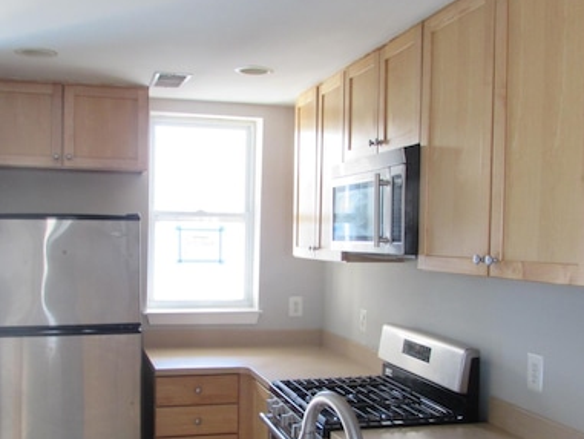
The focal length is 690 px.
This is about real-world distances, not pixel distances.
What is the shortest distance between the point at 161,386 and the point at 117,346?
0.96 ft

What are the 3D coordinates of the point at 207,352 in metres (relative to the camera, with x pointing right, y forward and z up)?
(-0.47, 3.74, -0.73)

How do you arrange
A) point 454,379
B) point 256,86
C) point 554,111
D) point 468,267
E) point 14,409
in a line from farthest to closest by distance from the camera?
point 256,86 → point 14,409 → point 454,379 → point 468,267 → point 554,111

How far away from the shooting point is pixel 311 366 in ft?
11.1

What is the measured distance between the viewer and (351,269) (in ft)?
12.4

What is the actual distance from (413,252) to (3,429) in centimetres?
201

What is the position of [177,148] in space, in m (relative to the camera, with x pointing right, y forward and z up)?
(-0.67, 3.99, 0.41)

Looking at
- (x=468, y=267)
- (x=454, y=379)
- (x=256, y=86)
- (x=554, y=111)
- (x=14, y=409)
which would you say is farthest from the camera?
(x=256, y=86)

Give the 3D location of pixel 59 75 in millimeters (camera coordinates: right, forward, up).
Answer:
(-1123, 3318, 687)

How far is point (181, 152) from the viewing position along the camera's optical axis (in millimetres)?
4000

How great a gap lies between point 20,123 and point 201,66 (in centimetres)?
96

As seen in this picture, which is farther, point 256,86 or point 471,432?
point 256,86

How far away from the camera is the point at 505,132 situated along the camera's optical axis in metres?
1.93

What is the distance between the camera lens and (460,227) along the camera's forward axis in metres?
2.14

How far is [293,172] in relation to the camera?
408 centimetres

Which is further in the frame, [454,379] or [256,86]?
[256,86]

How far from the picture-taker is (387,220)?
8.18 feet

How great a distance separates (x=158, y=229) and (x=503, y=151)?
2430 mm

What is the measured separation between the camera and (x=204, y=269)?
4.04 m

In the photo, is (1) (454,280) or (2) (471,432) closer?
(2) (471,432)

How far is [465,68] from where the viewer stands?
2.15 metres

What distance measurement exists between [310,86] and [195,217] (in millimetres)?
1049

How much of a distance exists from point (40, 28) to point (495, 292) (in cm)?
193
